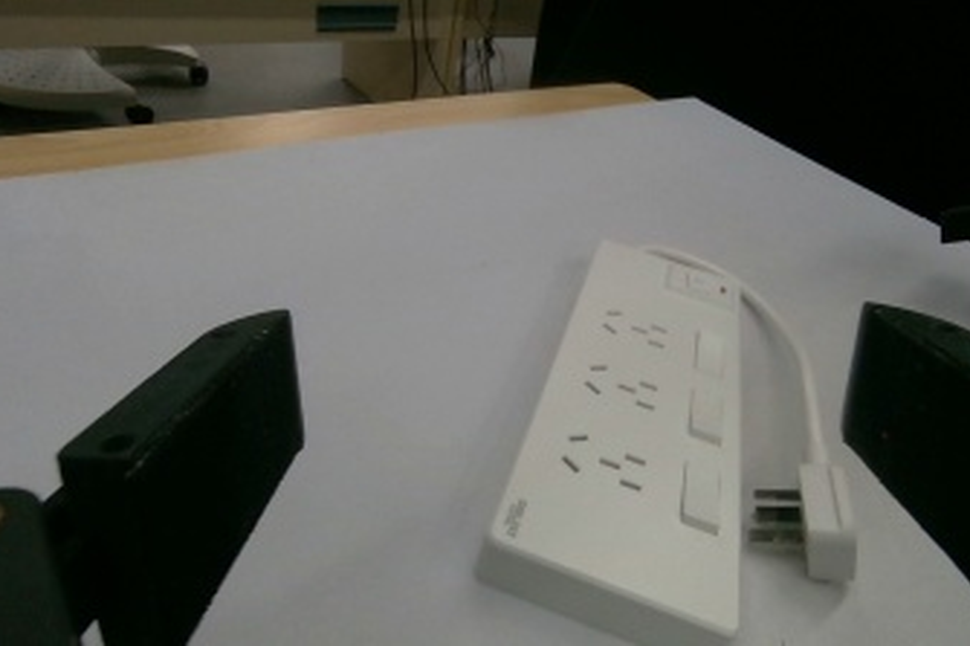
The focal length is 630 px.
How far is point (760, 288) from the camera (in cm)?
40.7
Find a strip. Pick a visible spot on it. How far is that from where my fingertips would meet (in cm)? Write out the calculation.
Where the fingertips would meet: pixel (560, 340), depth ~ 11.4 cm
Strip: pixel (638, 430), depth ~ 25.6 cm
Forward = object depth - fingertip depth = 25.6 - 11.4 = 14.2 cm
Right of the fingertips ~ 4.4 cm
Down from the fingertips ~ 4.6 cm
Straight-line distance = sqrt(forward**2 + right**2 + down**2) = sqrt(14.2**2 + 4.4**2 + 4.6**2) = 15.6 cm
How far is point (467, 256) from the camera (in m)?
0.374
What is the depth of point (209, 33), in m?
1.331
